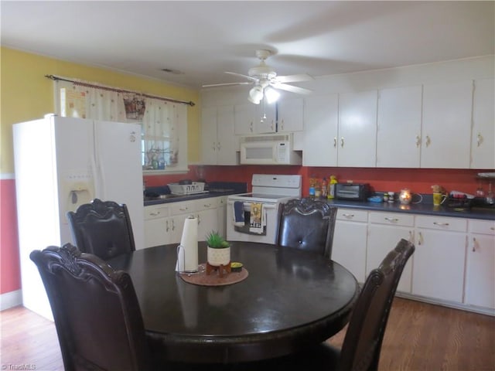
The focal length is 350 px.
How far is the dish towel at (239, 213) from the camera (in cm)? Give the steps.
Edge pixels: (238, 200), (239, 226)
Real size ~ 30.1 cm
Size in the image = sqrt((239 - 238)**2 + (226 - 200)**2) = 26 px
Distance from the camera = focal length * real size / size in the image = 350 * 30.1 / 26 = 405.2 cm
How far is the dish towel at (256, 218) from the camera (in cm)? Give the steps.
Edge pixels: (258, 202), (257, 234)
Real size ~ 35.6 cm
Size in the image = sqrt((258 - 257)**2 + (234 - 202)**2) = 32 px
Distance from the camera = focal length * real size / size in the image = 350 * 35.6 / 32 = 389.4 cm
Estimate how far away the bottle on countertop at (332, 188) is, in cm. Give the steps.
Edge pixels: (334, 175), (329, 199)
Real size ~ 28.2 cm
Size in the image = sqrt((334 - 329)**2 + (199 - 175)**2) = 25 px
Distance from the camera = focal length * real size / size in the image = 350 * 28.2 / 25 = 394.8 cm
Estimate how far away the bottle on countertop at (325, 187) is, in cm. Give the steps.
Edge pixels: (324, 177), (324, 198)
Real size ~ 24.4 cm
Size in the image = 198 - 177 = 21 px
Distance from the camera = focal length * real size / size in the image = 350 * 24.4 / 21 = 406.7 cm
